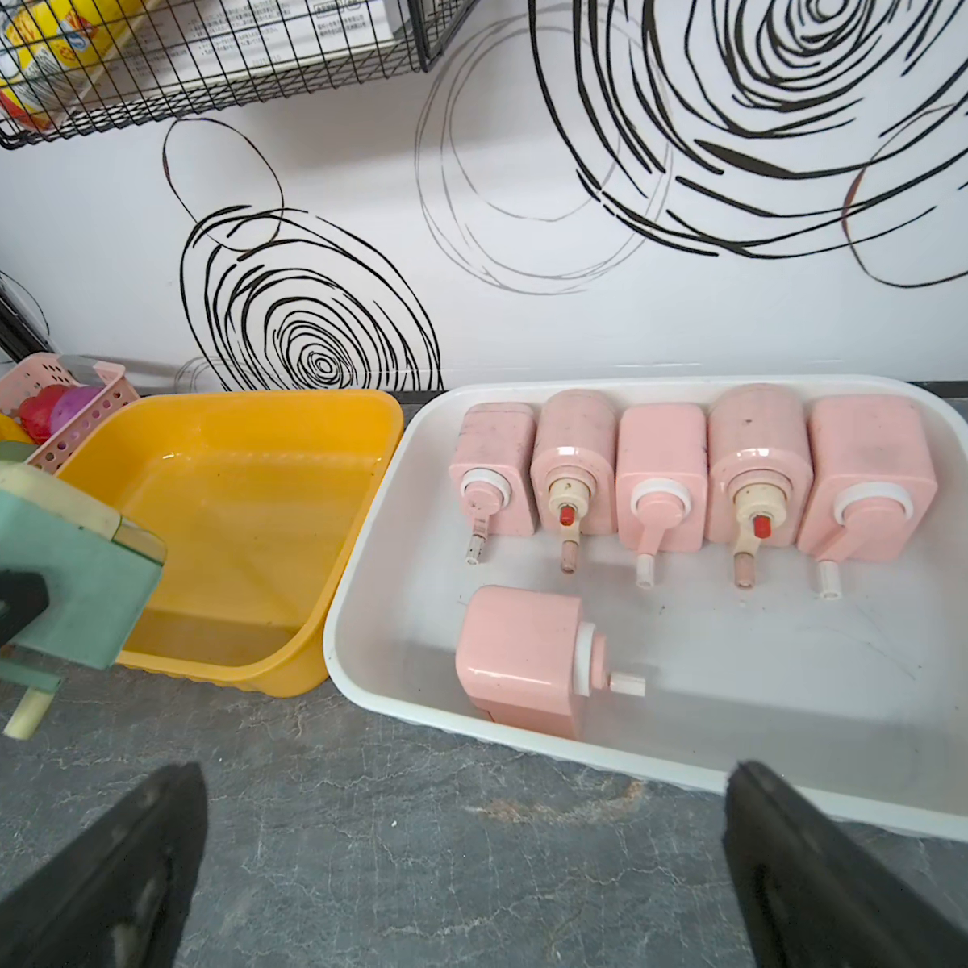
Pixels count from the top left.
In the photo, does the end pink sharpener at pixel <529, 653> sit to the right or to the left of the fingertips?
right
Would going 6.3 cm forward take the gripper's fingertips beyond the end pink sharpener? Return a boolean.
False
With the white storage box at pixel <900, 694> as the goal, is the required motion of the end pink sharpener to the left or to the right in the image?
right
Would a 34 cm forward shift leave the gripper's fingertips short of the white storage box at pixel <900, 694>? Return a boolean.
False
